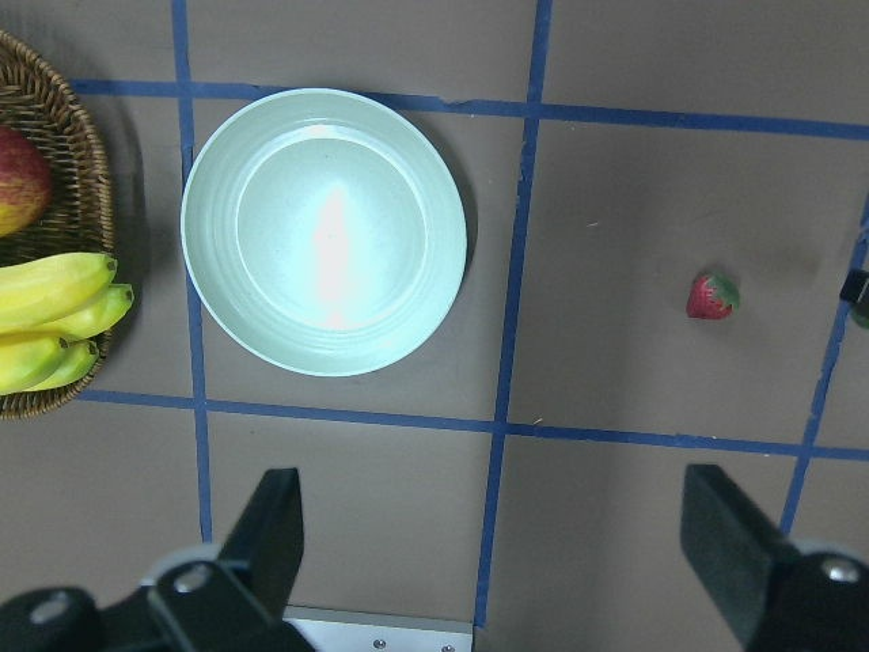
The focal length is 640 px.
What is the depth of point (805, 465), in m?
0.49
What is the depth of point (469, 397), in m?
0.49
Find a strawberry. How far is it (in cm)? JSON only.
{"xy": [713, 299], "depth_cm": 42.6}
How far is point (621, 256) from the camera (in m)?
0.45
